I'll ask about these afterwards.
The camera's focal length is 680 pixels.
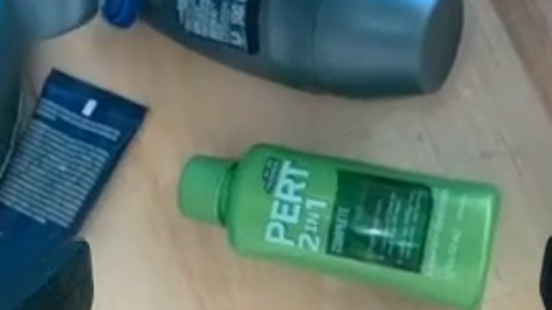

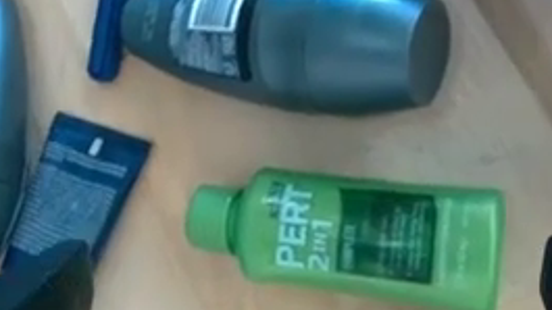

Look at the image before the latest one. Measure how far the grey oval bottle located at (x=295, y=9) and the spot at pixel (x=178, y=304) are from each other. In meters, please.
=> 0.115 meters.
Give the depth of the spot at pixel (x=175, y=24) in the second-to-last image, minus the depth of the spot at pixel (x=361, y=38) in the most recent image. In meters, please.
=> 0.038 meters.
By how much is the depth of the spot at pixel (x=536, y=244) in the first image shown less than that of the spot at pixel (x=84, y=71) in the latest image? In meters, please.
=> 0.058 meters.
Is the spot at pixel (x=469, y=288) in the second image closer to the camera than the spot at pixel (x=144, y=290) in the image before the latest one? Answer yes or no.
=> Yes.
